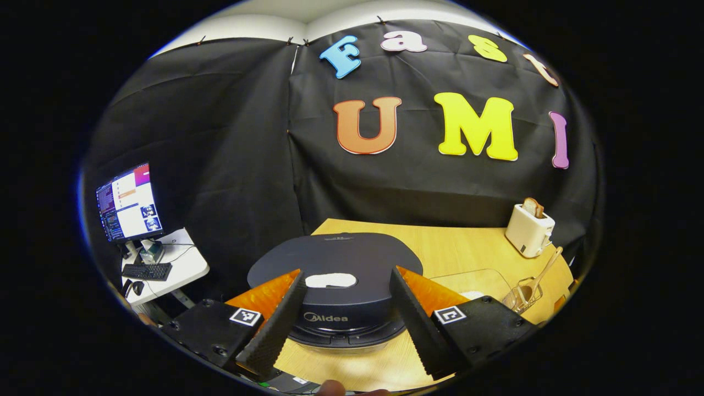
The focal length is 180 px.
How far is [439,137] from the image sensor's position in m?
0.549

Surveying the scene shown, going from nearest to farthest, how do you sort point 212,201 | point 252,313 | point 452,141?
point 252,313 → point 452,141 → point 212,201

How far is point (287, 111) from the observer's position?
2.579ft

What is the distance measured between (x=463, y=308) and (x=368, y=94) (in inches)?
31.42

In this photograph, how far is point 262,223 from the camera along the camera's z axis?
2.785 ft

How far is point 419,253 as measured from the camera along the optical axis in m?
0.511

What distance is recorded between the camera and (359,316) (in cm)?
11.4

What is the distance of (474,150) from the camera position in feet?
1.628

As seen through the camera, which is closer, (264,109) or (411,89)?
(411,89)

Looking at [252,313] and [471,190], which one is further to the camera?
[471,190]

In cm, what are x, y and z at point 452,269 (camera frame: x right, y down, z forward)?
(30.2, 22.8, 41.0)

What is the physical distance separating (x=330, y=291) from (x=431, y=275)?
1.293ft

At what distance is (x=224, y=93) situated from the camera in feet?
1.743

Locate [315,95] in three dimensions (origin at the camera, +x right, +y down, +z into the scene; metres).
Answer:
(-0.160, -0.576, 0.708)

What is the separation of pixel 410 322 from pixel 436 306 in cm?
2.1

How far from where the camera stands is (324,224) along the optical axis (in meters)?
0.787

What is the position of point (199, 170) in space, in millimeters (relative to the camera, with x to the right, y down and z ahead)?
(-696, -158, 589)

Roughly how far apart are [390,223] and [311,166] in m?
0.481

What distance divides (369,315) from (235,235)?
89.5 centimetres

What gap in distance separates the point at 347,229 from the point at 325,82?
31.24 inches

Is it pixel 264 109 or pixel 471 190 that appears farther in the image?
pixel 264 109

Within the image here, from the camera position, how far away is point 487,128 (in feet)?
1.432

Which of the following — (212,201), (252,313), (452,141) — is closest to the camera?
(252,313)
